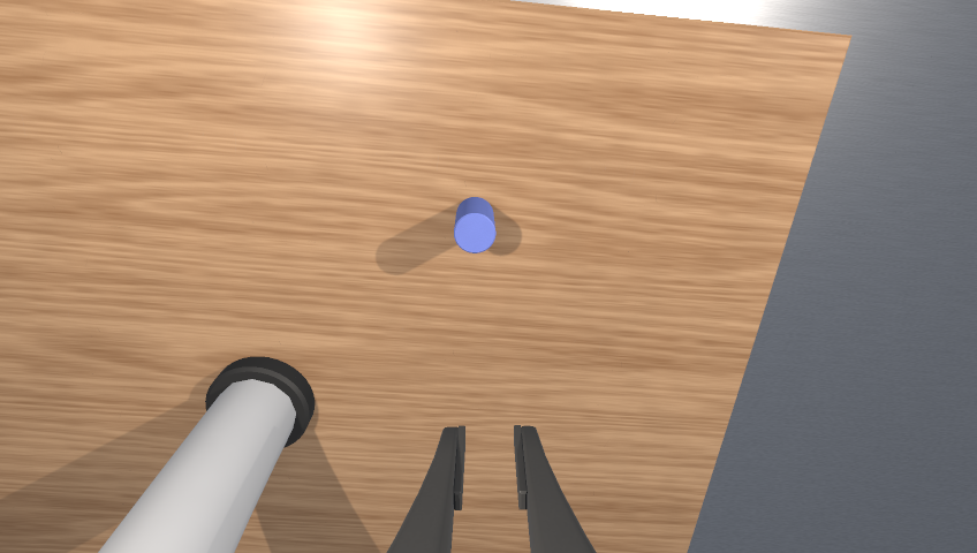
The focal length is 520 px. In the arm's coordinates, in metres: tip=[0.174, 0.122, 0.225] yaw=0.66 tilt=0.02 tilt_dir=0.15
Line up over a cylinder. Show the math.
Cylinder: pixel (475, 225)
Where the gripper would land: (480, 184)
Gap right in the image ≈ -0.004 m
Gap up in the image ≈ -0.018 m
Image right, in the arm's axes = (cos(yaw), sin(yaw)) = (cos(0.66), sin(0.66)) = (0.790, 0.613)
Image up, in the arm's axes = (-sin(yaw), cos(yaw)) = (-0.613, 0.790)
Move = gap right · image right + gap up · image up = -0.004 · (0.790, 0.613) + (-0.018) · (-0.613, 0.790) = (0.008, -0.017) m
Goal = tip + move = (0.174, 0.122) + (0.008, -0.017) = (0.182, 0.105) m
Length of the move = √(0.008² + (-0.017)²) = 0.019 m
Lined up before the move (within 0.02 m)? 0.019 < 0.02, so yes
